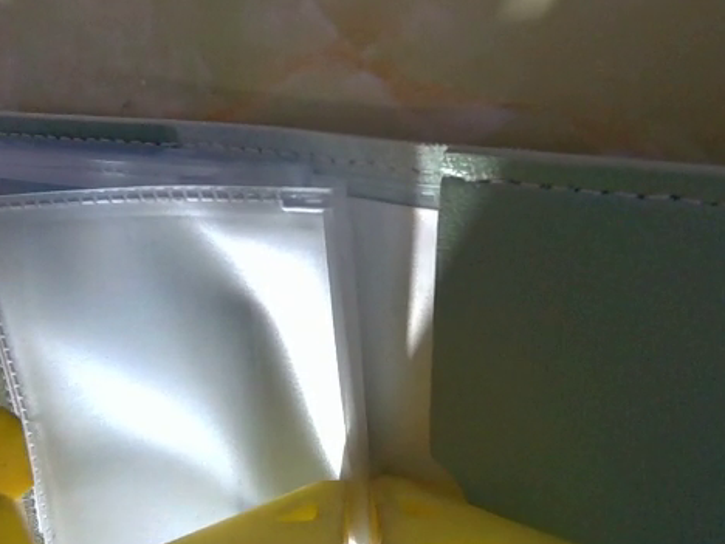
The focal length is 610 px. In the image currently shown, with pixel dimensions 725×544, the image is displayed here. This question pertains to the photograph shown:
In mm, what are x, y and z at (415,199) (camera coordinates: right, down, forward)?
(6, -9, 74)

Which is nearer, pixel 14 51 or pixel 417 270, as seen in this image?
pixel 417 270

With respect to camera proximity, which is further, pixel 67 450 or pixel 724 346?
pixel 67 450

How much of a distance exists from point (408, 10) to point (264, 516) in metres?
0.065

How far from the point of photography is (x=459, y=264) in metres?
0.074

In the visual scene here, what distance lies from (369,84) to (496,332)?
3.4cm

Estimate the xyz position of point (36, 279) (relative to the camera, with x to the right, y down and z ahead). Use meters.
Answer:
(-0.059, 0.001, 0.108)

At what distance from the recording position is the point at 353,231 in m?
0.079

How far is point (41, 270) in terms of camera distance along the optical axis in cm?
10.6

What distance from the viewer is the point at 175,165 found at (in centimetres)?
8.7

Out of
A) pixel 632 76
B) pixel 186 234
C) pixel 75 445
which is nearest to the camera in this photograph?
pixel 632 76

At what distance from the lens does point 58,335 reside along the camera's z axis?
0.110m

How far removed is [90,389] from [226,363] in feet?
0.114

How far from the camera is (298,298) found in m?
0.086

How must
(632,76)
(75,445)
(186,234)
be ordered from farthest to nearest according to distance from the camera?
(75,445), (186,234), (632,76)

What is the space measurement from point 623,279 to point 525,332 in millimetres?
13

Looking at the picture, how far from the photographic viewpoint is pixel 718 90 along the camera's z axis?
0.193 ft

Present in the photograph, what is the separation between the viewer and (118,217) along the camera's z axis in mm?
94

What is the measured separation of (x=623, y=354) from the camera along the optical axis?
68mm

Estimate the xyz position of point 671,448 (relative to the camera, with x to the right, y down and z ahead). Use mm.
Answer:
(35, 20, 69)

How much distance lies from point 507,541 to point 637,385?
0.023 m

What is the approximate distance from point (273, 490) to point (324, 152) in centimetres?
5.8
